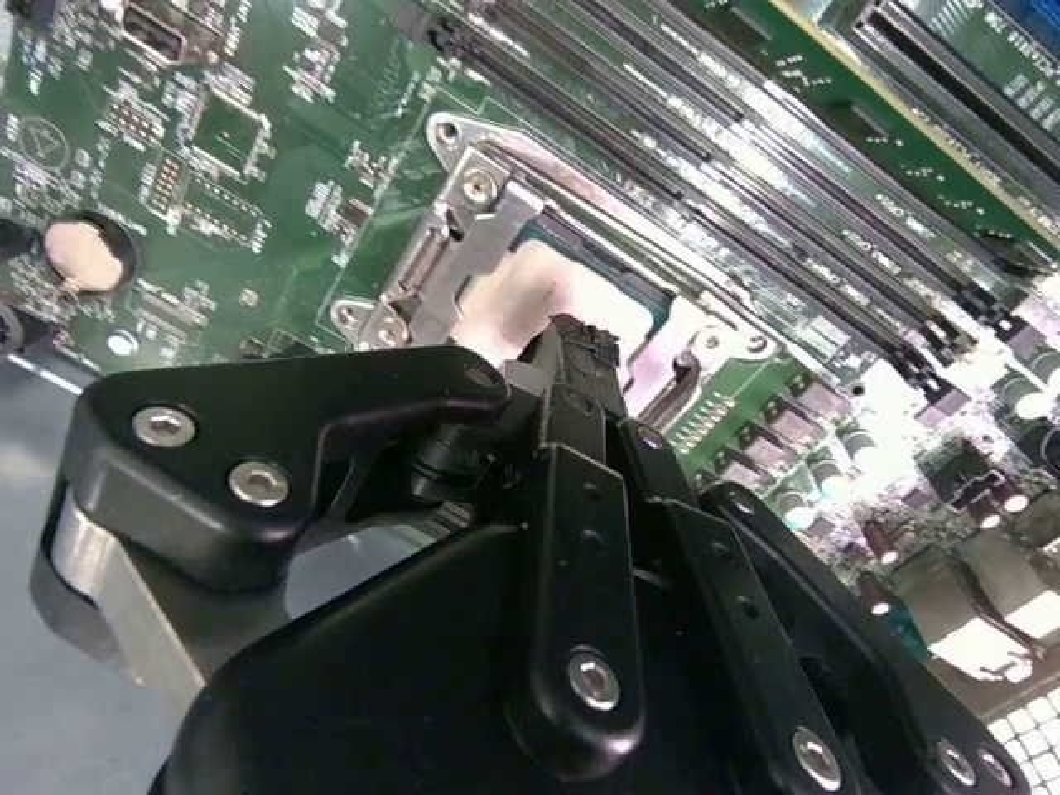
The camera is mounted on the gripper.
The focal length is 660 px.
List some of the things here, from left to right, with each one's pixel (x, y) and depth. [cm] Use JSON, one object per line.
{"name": "black memory slot", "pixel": [457, 38], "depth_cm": 13.6}
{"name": "cylindrical capacitor", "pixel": [792, 505], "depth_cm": 18.9}
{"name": "cylindrical capacitor", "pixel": [827, 474], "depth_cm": 18.4}
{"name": "green motherboard", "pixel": [853, 206], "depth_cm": 15.1}
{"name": "cylindrical capacitor", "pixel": [858, 444], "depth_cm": 17.8}
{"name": "cylindrical capacitor", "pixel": [872, 590], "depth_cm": 20.5}
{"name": "cylindrical capacitor", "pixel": [876, 537], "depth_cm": 19.5}
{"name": "black memory slot", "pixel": [878, 22], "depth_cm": 12.6}
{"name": "black memory slot", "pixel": [915, 312], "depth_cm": 16.1}
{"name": "cylindrical capacitor", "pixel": [982, 510], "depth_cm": 18.1}
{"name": "cylindrical capacitor", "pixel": [1006, 494], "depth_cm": 17.7}
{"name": "cylindrical capacitor", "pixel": [1021, 395], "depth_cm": 16.6}
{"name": "cylindrical capacitor", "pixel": [1045, 365], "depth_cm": 16.4}

